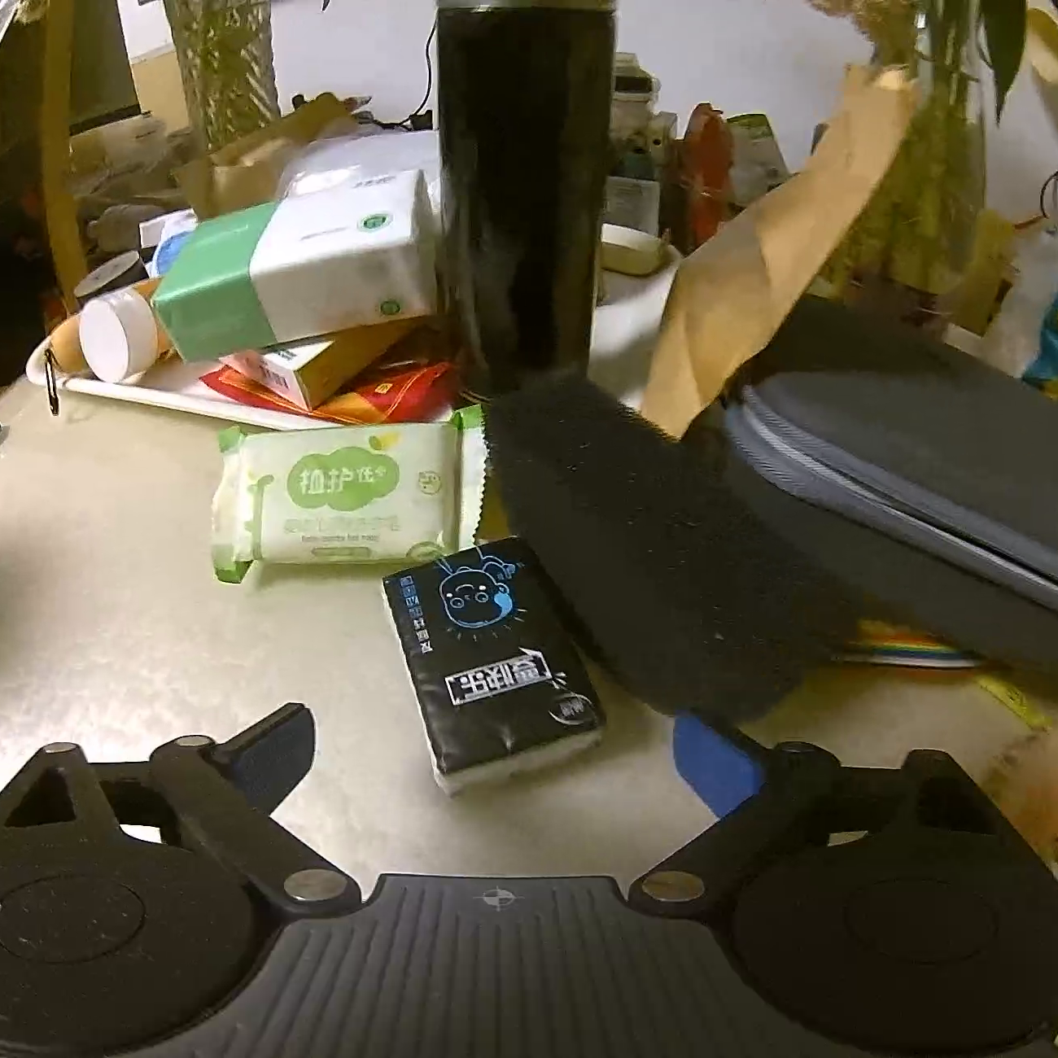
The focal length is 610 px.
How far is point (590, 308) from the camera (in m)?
0.237
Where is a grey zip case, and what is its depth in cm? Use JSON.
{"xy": [937, 473], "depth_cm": 15.1}
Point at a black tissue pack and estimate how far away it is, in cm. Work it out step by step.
Pixel: (494, 660)
Endpoints: (412, 685), (572, 636)
Apparent size = sqrt((572 - 412)^2 + (685 - 636)^2) = 167 px
Actual size ≈ 4.9 cm
Depth = focal length * actual size / apparent size = 610 * 4.9 / 167 = 17.9 cm
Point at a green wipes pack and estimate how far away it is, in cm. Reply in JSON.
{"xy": [343, 497], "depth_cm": 22.0}
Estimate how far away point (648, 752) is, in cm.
18.6
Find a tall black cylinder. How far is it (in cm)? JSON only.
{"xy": [526, 188], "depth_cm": 18.7}
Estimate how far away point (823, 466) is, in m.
0.164
